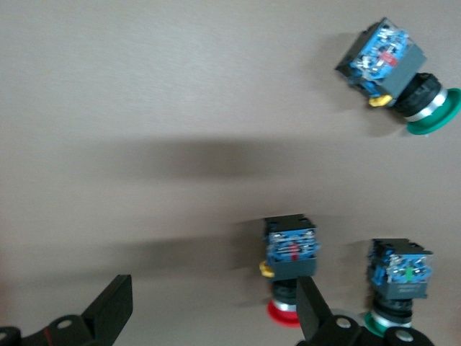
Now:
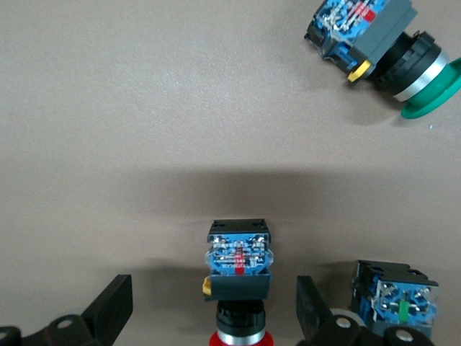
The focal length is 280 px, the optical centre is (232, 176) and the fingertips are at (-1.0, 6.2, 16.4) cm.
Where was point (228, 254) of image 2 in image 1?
[286, 246]
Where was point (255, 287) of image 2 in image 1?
[306, 268]
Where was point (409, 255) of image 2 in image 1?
[408, 232]
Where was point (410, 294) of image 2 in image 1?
[413, 261]
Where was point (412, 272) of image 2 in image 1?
[412, 244]
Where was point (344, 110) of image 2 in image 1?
[363, 126]
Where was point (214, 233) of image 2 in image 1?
[274, 231]
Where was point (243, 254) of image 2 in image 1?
[297, 245]
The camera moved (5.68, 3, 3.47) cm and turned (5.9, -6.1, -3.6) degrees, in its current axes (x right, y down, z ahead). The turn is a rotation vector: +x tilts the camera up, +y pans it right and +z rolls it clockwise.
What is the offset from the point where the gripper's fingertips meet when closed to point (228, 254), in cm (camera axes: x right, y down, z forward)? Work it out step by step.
In image 1: (286, 246)
Lens distortion: small
With the camera's turn undone = (286, 246) rotated by (-5.9, 6.1, 3.6) degrees = (314, 284)
Shift in x = 314 - 228 = 86 px
Pixels from centre = 314 - 232 = 82 px
Depth = (focal length · move right - pixels from centre · move ahead) / shift = (280 · 5.68 - 82 · 3.47) / 86 = (1590.4 - 284.54) / 86 = 1305.86 / 86 = 15.2 cm
Right of the camera = (x - centre x) · depth / focal length = (228 - 232) · 15.2 / 280 = -0.2 cm
Down from the camera = (y - centre y) · depth / focal length = (254 - 176) · 15.2 / 280 = 4.2 cm
Offset = (right, down, depth) - fingertips = (-0.2, 4.2, 15.2) - (-1.0, 6.2, 16.4) = (0.8, -2.0, -1.2) cm
If I closed now, would that point be between the fingertips? no
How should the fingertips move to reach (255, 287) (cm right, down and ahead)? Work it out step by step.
In image 1: (306, 268)
Lens distortion: small
With the camera's turn undone = (306, 268) rotated by (-5.9, 6.1, 3.6) degrees = (335, 311)
Shift in x = 335 - 255 = 80 px
Pixels from centre = 335 - 232 = 103 px
Depth = (focal length · move right - pixels from centre · move ahead) / shift = (280 · 5.68 - 103 · 3.47) / 80 = (1590.4 - 357.41) / 80 = 1232.99 / 80 = 15.4 cm
Right of the camera = (x - centre x) · depth / focal length = (255 - 232) · 15.4 / 280 = 1.3 cm
Down from the camera = (y - centre y) · depth / focal length = (287 - 176) · 15.4 / 280 = 6.1 cm
Offset = (right, down, depth) - fingertips = (1.3, 6.1, 15.4) - (-1.0, 6.2, 16.4) = (2.3, -0.1, -1.0) cm
If I closed now, would that point be between the fingertips? maybe
